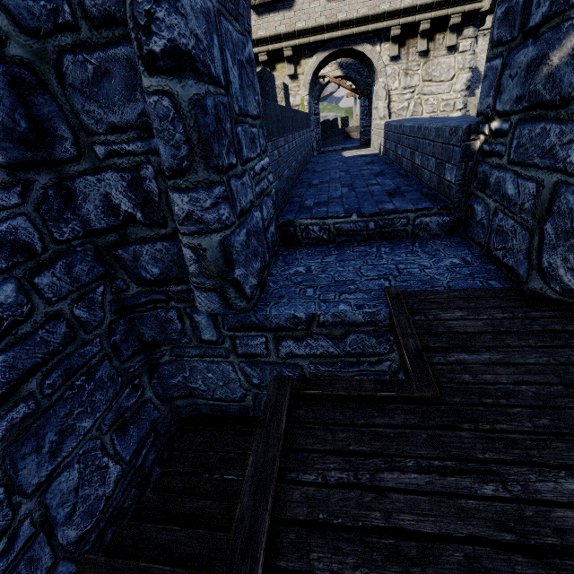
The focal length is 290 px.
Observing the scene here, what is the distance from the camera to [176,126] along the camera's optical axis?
83.7 inches

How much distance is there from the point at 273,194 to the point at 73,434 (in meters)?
3.77

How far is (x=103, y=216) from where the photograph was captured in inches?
112

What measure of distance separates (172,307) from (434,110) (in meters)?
13.4

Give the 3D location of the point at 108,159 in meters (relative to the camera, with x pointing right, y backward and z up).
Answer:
(-1.61, -2.59, 1.15)

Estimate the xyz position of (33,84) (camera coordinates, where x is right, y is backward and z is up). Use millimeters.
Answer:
(-2033, -2303, 1623)

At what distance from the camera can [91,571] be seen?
8.14 feet

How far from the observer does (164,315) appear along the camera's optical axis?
3432 mm

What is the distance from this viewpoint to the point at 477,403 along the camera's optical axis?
6.29ft

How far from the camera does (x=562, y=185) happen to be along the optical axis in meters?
2.35

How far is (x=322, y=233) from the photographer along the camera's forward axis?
15.2 feet

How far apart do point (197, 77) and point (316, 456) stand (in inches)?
107

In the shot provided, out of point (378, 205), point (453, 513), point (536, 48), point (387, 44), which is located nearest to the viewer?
point (453, 513)

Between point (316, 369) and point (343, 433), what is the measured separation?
1.69 m

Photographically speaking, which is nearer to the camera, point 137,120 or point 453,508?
point 453,508

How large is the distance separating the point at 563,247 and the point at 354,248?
2.41 m

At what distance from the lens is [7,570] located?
218cm

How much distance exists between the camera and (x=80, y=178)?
266cm

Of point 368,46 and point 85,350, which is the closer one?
point 85,350

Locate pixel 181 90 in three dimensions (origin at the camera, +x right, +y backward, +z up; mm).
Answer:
(-748, -2037, 1397)

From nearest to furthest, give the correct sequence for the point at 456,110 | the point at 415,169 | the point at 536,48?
the point at 536,48, the point at 415,169, the point at 456,110

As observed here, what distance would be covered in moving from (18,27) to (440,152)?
503 cm
